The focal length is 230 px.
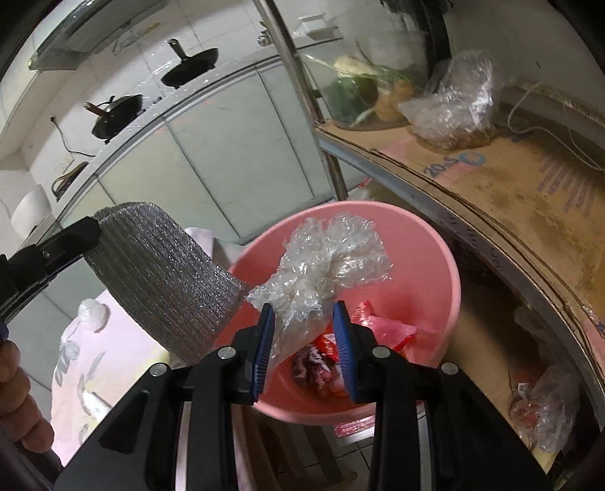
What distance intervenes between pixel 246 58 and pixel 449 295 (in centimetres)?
93.1

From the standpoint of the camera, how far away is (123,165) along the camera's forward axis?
69.0 cm

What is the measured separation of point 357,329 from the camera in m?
0.094

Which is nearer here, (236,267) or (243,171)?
(236,267)

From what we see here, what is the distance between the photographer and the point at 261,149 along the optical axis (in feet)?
2.862

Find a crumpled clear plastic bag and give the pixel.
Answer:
[325,272]

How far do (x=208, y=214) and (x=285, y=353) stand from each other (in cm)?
96.6

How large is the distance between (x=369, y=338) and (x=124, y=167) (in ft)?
3.416

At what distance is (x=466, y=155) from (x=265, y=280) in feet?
0.895

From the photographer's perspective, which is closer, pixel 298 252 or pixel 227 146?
pixel 298 252

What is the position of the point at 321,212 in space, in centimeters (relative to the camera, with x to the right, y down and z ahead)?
(2.1, -4.2, 26.8)

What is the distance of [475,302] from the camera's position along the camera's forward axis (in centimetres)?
42.6

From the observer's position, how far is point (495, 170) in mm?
160

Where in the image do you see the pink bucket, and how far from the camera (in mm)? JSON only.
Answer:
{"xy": [435, 287], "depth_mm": 183}

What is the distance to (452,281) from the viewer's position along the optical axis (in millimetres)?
144

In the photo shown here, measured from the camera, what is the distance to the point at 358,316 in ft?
1.064

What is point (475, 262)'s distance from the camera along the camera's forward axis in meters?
0.458

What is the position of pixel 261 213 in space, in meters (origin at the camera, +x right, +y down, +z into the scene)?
(-0.197, -0.161, 1.056)

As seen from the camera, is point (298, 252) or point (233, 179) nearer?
point (298, 252)
